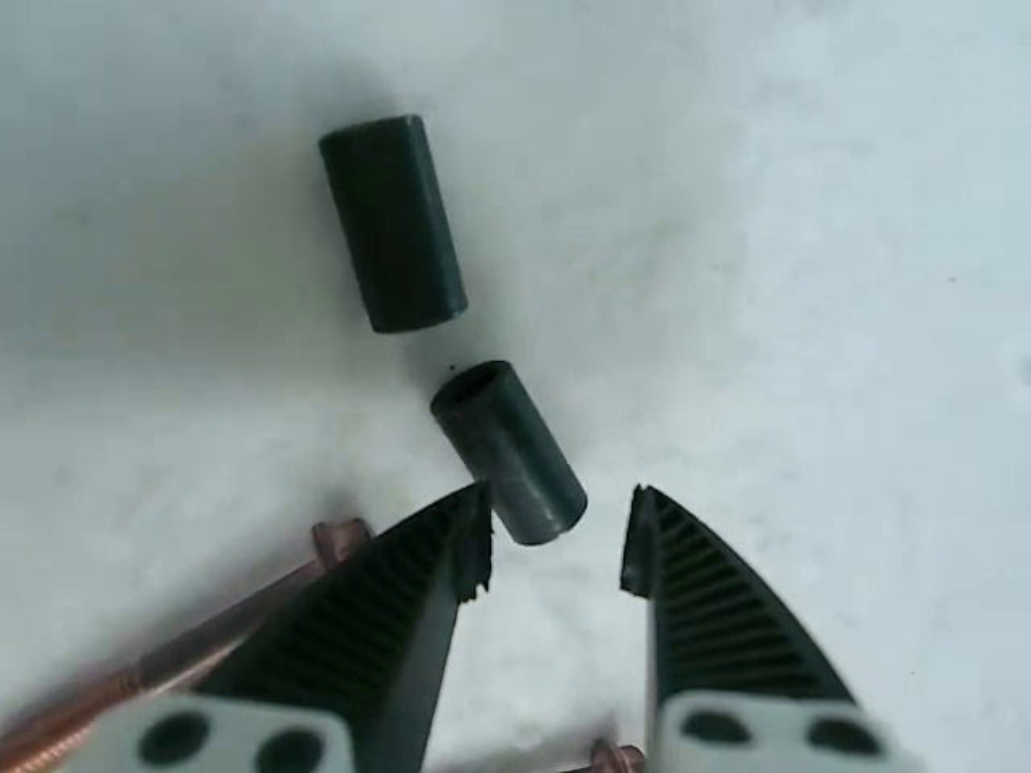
How wide does the black sleeve measure? Around 1.8 cm
What is the maximum extent of the black sleeve? Around 3.9 cm
Give me the depth of the black sleeve. Around 14.0 cm
